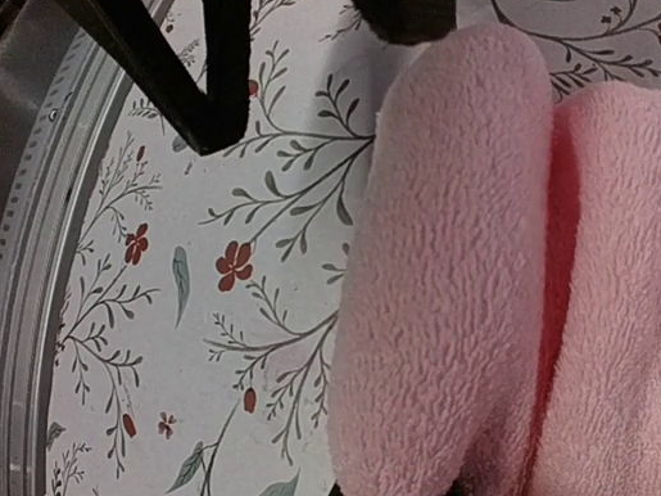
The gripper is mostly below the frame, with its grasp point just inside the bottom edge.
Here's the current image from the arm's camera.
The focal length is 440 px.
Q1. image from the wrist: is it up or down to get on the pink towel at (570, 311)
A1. up

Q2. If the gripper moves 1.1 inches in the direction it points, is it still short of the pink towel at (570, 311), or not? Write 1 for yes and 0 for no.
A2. 0

